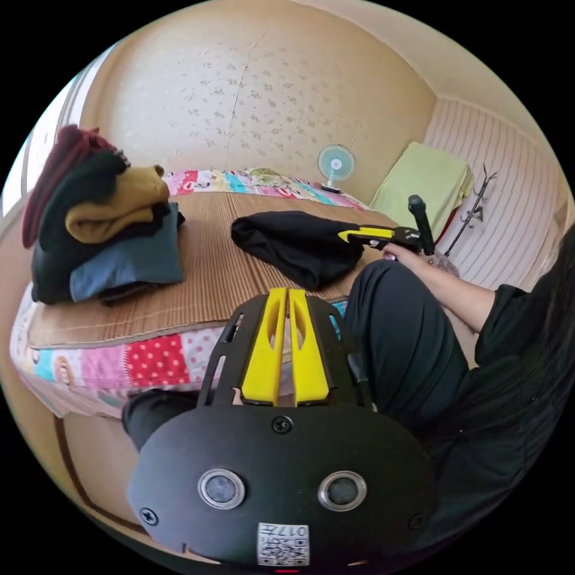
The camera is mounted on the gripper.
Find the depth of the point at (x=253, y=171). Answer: 1.391 m.
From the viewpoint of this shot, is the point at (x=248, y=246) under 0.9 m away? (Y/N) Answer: Y.
